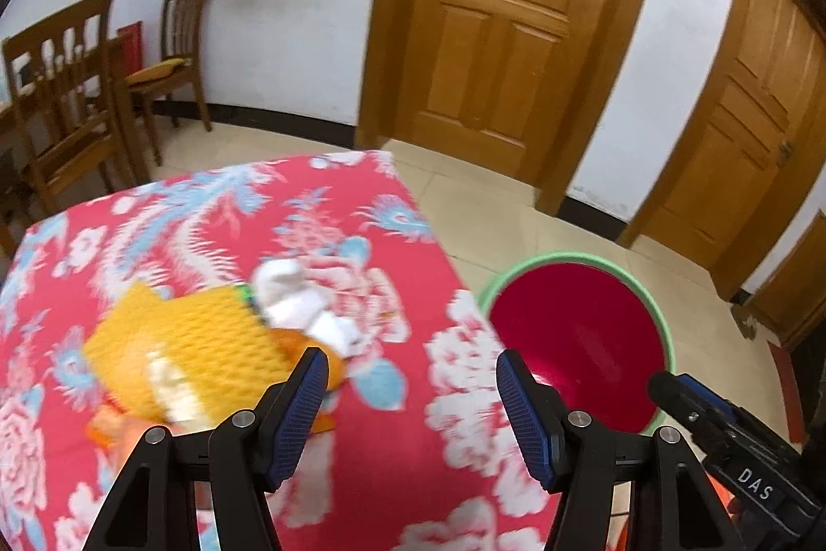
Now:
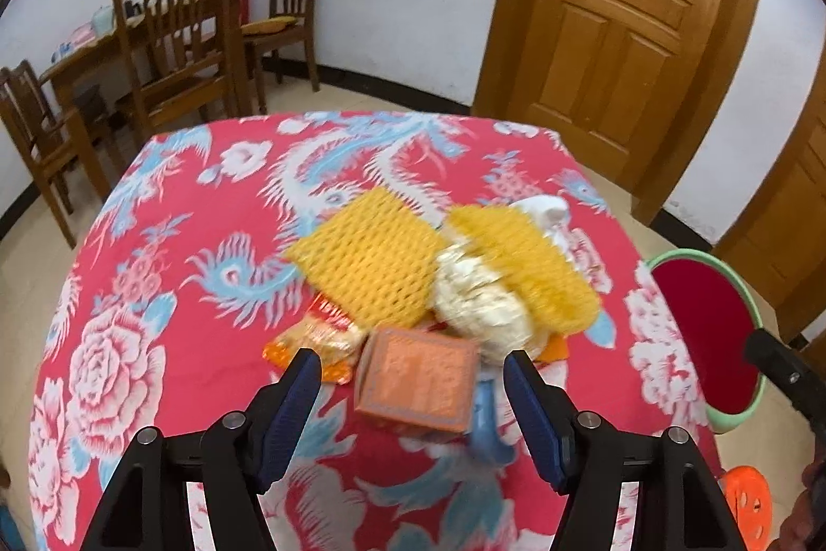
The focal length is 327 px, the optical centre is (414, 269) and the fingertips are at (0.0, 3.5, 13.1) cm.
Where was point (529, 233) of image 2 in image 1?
[231, 315]
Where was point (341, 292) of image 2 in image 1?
[112, 384]
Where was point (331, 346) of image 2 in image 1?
[115, 429]
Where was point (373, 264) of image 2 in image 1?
[130, 357]
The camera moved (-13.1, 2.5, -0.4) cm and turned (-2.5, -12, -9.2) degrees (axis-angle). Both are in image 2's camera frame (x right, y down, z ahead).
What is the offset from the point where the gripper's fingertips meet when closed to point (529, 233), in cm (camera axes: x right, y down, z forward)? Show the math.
Same point in image 1: (231, 315)
Lens distortion: too large to triangulate
Depth by eye ≈ 16.0 cm
Right of the camera ≈ 5.9 cm
Down from the camera ≈ -1.8 cm
From the fingertips = (right, down, depth) - fingertips = (5.9, -1.8, 16.0) - (0.0, 3.5, 13.1) = (5.9, -5.3, 2.9) cm
Would closing now pinch that exact spot? no
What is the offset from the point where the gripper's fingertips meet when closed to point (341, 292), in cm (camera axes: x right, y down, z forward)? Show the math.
Same point in image 1: (112, 384)
Lens distortion: too large to triangulate
Depth by eye ≈ 17.5 cm
Right of the camera = (x - centre x) · depth / focal length = (341 - 414) · 17.5 / 327 = -3.9 cm
Down from the camera = (y - centre y) · depth / focal length = (292 - 269) · 17.5 / 327 = 1.2 cm
From the fingertips = (right, down, depth) - fingertips = (-3.9, 1.2, 17.5) - (0.0, 3.5, 13.1) = (-3.9, -2.3, 4.4) cm
Would closing now pinch that exact spot? no
